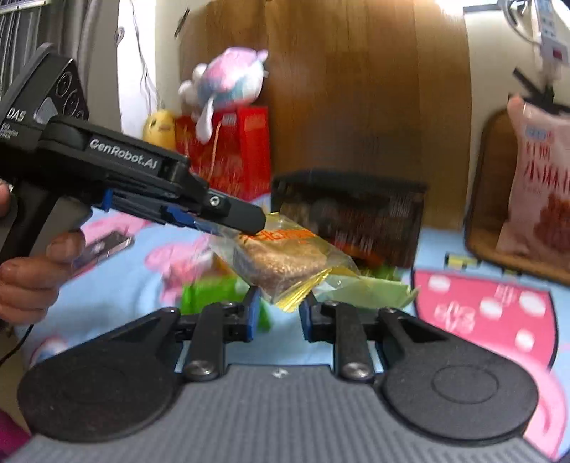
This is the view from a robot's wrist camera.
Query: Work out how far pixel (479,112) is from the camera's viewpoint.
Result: roughly 30.0 cm
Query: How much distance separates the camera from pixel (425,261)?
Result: roughly 29.2 cm
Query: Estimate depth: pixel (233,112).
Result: roughly 46.3 cm
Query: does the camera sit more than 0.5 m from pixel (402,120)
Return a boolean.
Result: false
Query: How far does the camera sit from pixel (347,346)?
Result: roughly 6.5 cm
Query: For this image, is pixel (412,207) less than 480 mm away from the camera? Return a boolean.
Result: true
